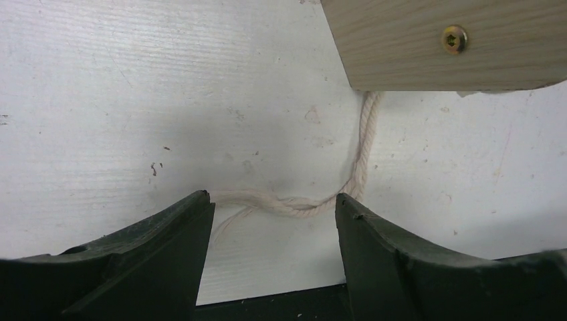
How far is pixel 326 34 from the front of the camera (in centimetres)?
19.9

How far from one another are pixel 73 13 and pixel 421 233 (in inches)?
12.12

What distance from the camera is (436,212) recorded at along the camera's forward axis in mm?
270

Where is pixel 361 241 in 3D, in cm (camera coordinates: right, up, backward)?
(2.7, -2.6, -9.8)

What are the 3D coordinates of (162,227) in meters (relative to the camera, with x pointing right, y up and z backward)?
(-0.039, -0.020, -0.093)

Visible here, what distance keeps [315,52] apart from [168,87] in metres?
0.101

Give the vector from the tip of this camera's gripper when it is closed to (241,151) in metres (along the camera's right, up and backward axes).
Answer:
(-0.023, 0.026, -0.052)

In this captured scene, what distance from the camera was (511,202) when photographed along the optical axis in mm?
298

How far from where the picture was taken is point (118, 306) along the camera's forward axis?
66mm

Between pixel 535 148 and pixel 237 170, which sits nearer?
pixel 237 170

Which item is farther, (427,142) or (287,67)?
(427,142)

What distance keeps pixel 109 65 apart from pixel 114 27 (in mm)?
22

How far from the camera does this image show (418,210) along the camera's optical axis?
0.861 ft

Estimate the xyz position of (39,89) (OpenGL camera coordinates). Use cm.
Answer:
(-13.5, 4.1, -15.9)

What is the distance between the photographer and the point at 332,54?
0.669ft

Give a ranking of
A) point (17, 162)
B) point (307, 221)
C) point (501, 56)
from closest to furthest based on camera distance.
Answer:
point (501, 56) → point (17, 162) → point (307, 221)

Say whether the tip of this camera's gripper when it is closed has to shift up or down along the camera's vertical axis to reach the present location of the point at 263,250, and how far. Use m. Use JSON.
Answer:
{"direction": "down", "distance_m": 0.050}

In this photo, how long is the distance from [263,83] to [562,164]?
0.339 metres

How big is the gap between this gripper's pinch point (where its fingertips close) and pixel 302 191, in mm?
76

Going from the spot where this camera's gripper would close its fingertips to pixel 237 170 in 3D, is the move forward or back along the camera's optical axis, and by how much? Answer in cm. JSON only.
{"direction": "forward", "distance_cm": 5.4}

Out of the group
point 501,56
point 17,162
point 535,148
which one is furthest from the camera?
point 535,148

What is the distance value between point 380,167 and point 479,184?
0.118 m

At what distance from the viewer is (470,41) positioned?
0.362 ft

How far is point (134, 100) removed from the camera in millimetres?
174

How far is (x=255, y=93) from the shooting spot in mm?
195

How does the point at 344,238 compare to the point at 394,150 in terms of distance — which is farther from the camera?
the point at 394,150

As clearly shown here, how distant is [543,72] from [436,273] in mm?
88
